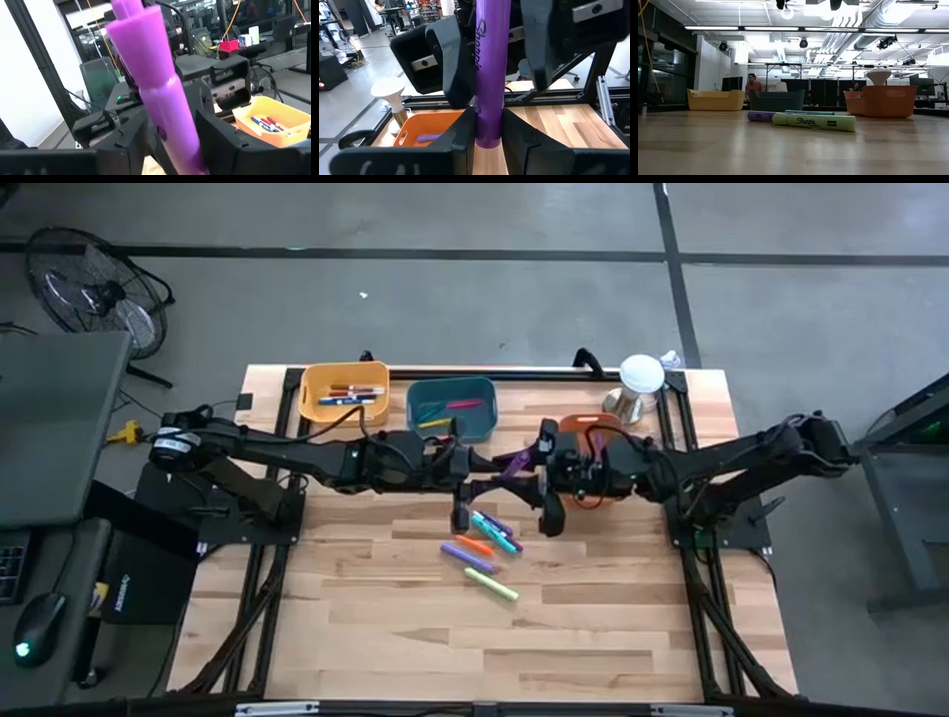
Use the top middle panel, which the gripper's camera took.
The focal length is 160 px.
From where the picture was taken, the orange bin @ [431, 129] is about 48.4 cm away.
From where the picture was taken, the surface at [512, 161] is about 8.2 cm away.
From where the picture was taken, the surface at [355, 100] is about 246.0 cm away.
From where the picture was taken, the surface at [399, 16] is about 526.7 cm away.
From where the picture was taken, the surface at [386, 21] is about 562.8 cm away.
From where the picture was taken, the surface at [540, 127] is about 49.1 cm away.
